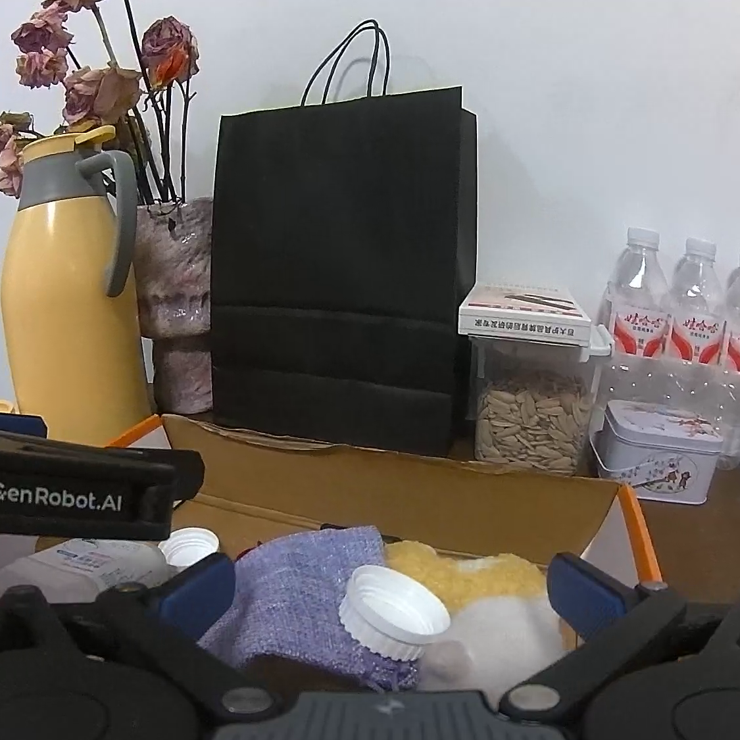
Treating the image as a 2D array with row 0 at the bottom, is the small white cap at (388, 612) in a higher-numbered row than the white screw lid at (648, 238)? no
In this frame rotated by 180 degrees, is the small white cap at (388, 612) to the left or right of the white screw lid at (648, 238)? right
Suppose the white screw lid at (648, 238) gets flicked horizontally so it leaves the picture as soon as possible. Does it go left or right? right
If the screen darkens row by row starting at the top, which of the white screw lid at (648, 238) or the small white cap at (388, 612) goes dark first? the white screw lid
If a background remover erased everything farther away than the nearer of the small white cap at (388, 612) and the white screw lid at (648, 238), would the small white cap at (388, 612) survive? yes
